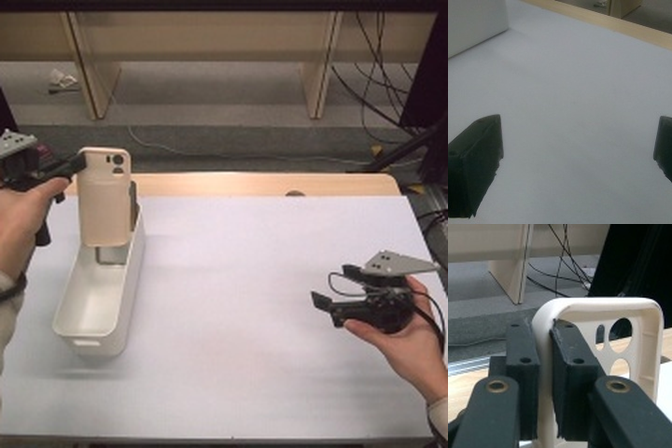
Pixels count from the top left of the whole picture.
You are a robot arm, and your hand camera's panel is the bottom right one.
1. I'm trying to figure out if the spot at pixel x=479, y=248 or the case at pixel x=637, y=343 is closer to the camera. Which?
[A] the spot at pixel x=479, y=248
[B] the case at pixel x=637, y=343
B
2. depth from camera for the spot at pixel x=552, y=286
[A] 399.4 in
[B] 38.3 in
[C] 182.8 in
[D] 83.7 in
D
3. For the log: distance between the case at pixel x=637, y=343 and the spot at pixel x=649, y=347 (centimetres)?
0.8 cm.
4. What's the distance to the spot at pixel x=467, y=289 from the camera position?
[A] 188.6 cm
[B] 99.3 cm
A
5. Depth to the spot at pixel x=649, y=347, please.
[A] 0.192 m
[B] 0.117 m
A
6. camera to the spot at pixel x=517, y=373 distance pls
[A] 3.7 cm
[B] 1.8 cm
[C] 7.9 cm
C
